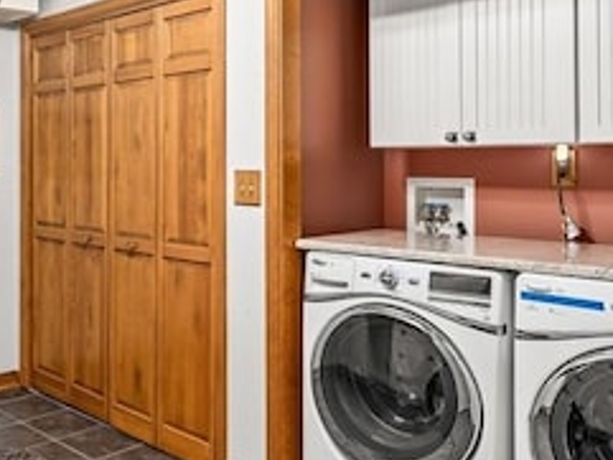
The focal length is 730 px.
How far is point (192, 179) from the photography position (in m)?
3.13

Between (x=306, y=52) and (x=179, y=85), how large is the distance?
59 cm

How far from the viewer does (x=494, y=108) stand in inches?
116

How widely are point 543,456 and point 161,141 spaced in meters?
1.85

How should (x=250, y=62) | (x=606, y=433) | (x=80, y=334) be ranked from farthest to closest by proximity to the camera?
(x=80, y=334) > (x=250, y=62) > (x=606, y=433)

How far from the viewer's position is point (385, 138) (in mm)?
3178

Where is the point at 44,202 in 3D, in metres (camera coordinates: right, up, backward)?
(-1.46, 0.15, -3.86)

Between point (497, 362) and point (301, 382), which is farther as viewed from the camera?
point (301, 382)

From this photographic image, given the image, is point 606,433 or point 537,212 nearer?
point 606,433

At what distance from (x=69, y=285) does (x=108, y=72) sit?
117 cm

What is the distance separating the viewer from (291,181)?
2.86 metres

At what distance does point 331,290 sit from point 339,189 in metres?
0.60

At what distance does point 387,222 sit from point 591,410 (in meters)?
1.34

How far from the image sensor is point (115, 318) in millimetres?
3515

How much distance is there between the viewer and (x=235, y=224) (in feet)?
9.77

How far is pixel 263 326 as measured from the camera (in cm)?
292

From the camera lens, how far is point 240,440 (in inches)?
120

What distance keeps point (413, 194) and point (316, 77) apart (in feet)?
2.48

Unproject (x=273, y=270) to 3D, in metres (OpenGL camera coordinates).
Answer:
(-0.15, -0.15, -2.86)

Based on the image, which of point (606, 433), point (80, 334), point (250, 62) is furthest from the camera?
point (80, 334)

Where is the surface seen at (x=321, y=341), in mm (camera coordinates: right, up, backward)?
(27, -400, -2788)

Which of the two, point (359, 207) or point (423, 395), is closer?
point (423, 395)

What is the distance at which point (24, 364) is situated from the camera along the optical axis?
4033mm
